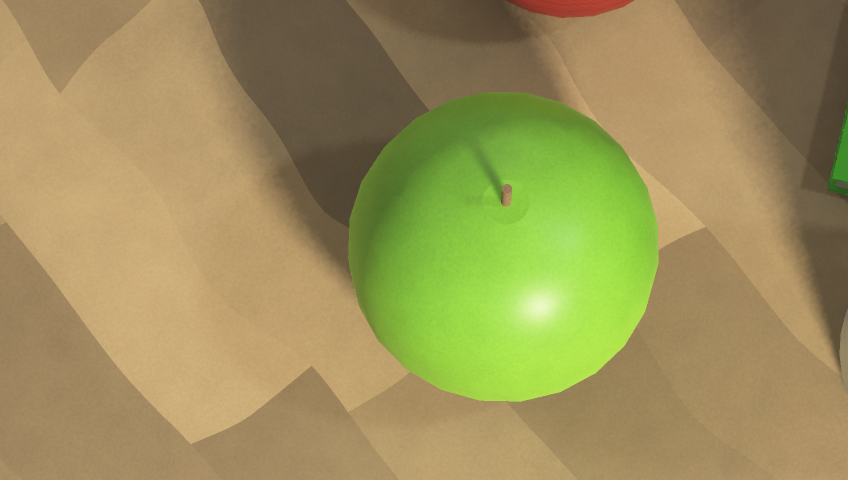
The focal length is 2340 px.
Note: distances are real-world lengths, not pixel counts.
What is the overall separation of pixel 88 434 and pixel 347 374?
0.239 feet

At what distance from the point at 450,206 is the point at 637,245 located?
0.164 ft

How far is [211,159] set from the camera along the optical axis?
2.183 ft

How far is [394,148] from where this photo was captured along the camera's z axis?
0.603 metres

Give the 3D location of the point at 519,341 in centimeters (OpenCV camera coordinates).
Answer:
(2.4, 2.5, 58.4)

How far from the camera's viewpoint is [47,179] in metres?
0.664

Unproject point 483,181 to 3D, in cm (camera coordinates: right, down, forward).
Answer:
(1.5, -1.5, 58.3)

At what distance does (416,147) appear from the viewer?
1.954 feet

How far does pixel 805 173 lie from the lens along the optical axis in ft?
2.172

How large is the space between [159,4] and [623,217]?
0.168 m

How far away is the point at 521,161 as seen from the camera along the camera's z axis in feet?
1.921

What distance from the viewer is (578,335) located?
0.588m

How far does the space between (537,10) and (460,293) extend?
0.106 m

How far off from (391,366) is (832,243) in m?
0.129

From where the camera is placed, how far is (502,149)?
23.11 inches

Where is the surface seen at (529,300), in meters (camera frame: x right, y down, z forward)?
(0.026, 0.015, 0.580)

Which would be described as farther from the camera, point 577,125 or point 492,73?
point 492,73

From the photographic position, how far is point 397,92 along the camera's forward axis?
0.671m

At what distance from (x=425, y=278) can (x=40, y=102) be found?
150mm

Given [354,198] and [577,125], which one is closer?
[577,125]
